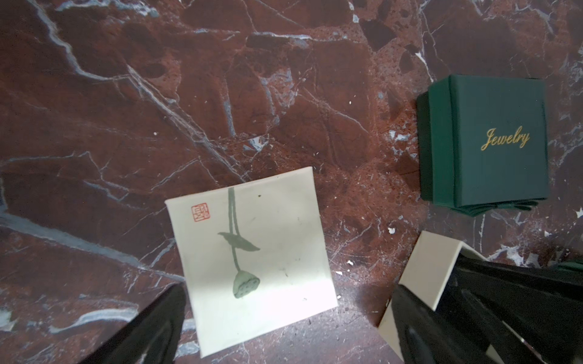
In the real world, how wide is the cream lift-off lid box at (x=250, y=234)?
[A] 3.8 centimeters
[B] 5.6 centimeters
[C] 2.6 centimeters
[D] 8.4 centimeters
[D]
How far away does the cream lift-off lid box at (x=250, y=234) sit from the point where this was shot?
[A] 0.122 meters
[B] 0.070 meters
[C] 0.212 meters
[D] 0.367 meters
[A]
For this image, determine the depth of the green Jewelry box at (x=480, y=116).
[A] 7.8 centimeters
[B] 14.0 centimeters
[B]
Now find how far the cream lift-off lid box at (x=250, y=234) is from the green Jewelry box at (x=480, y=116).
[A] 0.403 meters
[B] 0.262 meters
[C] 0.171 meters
[C]
